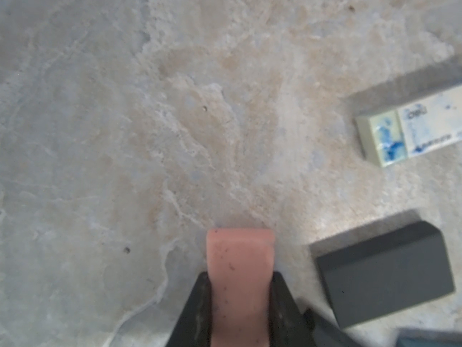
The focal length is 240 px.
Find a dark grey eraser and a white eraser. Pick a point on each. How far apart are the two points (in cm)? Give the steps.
Dark grey eraser: at (388, 273), depth ~ 8.7 cm
White eraser: at (405, 131), depth ~ 7.8 cm
Difference in the image plane ~ 4.7 cm
Depth difference = 8.7 - 7.8 = 0.9 cm
Total distance = sqrt(difference in the image plane**2 + depth difference**2) = sqrt(4.7**2 + 0.9**2) = 4.8 cm
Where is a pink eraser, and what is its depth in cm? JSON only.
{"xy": [240, 248], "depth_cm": 8.6}
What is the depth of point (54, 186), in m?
0.09
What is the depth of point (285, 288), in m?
0.08
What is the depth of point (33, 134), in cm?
9.0
